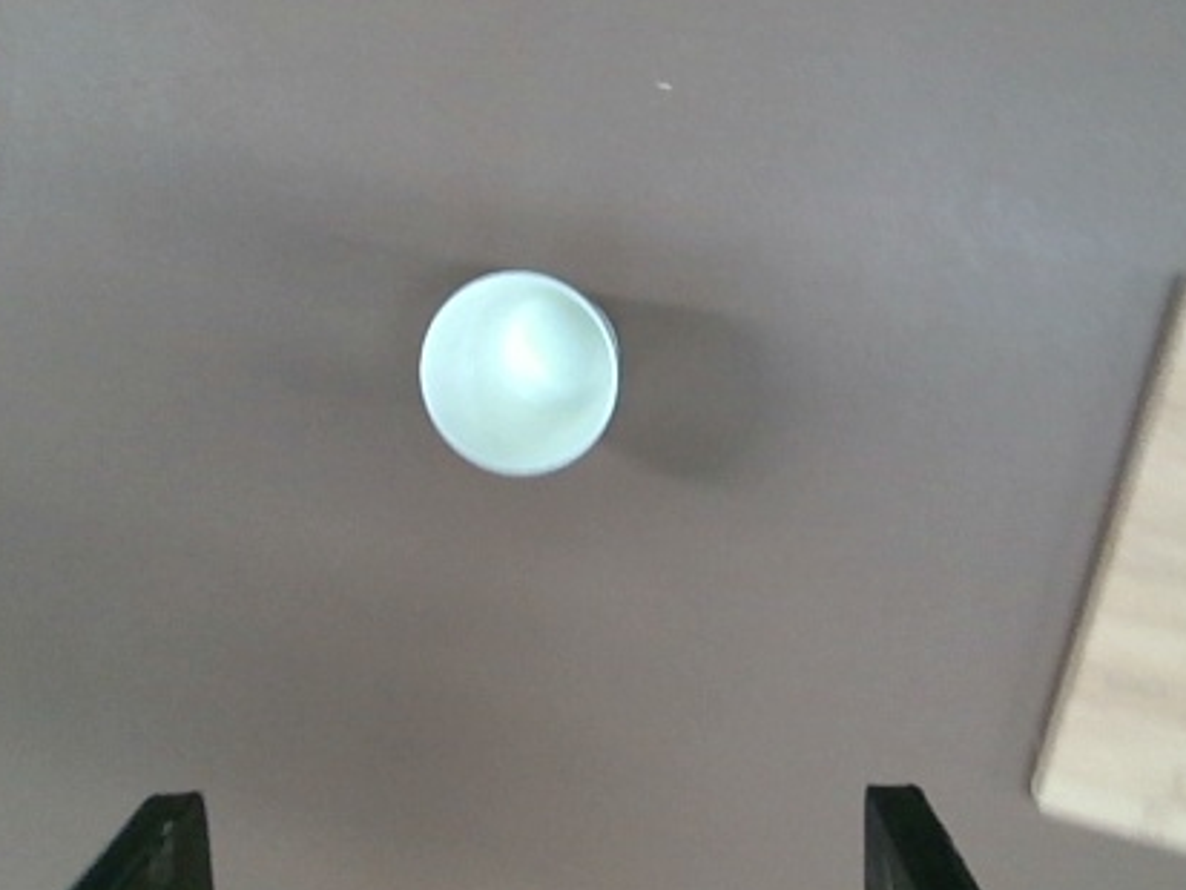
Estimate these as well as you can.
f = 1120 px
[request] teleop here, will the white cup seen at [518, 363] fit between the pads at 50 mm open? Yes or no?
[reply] no
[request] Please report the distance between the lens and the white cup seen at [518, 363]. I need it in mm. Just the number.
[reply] 460
